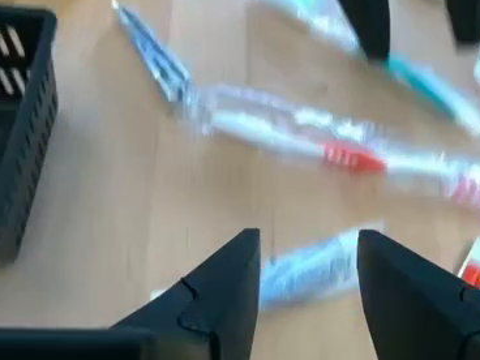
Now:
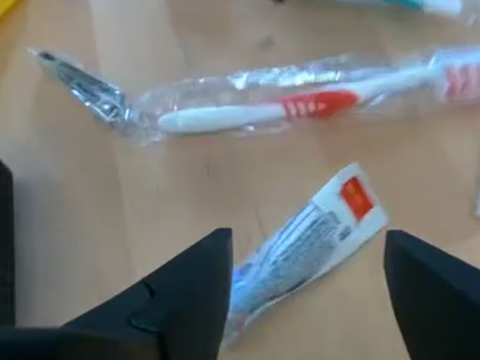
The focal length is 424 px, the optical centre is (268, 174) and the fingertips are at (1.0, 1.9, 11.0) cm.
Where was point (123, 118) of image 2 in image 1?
[185, 102]
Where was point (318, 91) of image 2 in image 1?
[358, 151]
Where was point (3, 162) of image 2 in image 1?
[56, 92]
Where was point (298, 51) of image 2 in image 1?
[345, 106]
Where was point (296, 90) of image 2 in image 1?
[341, 143]
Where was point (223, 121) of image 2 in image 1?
[269, 141]
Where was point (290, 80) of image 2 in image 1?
[338, 131]
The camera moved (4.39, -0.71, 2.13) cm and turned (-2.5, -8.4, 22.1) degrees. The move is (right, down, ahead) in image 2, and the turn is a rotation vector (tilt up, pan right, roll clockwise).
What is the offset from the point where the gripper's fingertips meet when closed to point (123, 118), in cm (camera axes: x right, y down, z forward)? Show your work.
In image 1: (185, 102)
Lens distortion: small
With the camera's turn undone = (185, 102) rotated by (2.5, 8.4, -22.1) degrees = (222, 109)
Shift in x = 222 - 123 = 99 px
Pixels from centre = 222 - 268 = -46 px
Depth = (focal length * move right - pixels from centre * move ahead) / shift = (424 * 4.39 - (-46) * 2.13) / 99 = (1861.36 - (-97.98)) / 99 = 1959.34 / 99 = 19.8 cm
Right of the camera = (x - centre x) * depth / focal length = (123 - 268) * 19.8 / 424 = -6.8 cm
Down from the camera = (y - centre y) * depth / focal length = (118 - 174) * 19.8 / 424 = -2.6 cm
From the fingertips = (right, down, depth) - fingertips = (-6.8, -2.6, 19.8) - (1.0, 1.9, 11.0) = (-7.8, -4.5, 8.8) cm
Would closing now pinch that exact spot? no
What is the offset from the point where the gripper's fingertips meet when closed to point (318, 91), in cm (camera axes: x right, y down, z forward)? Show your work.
In image 1: (358, 151)
Lens distortion: small
With the camera's turn undone = (358, 151) rotated by (2.5, 8.4, -22.1) degrees = (405, 86)
Shift in x = 405 - 318 = 87 px
Pixels from centre = 405 - 268 = 137 px
Depth = (focal length * move right - pixels from centre * move ahead) / shift = (424 * 4.39 - 137 * 2.13) / 87 = (1861.36 - 291.81) / 87 = 1569.55 / 87 = 18.0 cm
Right of the camera = (x - centre x) * depth / focal length = (318 - 268) * 18.0 / 424 = 2.1 cm
Down from the camera = (y - centre y) * depth / focal length = (91 - 174) * 18.0 / 424 = -3.5 cm
From the fingertips = (right, down, depth) - fingertips = (2.1, -3.5, 18.0) - (1.0, 1.9, 11.0) = (1.1, -5.4, 7.0) cm
Would closing now pinch that exact spot? no
